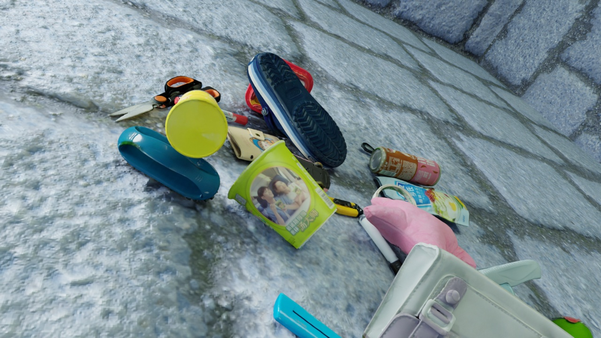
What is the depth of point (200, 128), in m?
0.562
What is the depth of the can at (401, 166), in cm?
91.1
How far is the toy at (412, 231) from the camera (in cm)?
67.5
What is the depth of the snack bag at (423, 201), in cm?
86.5
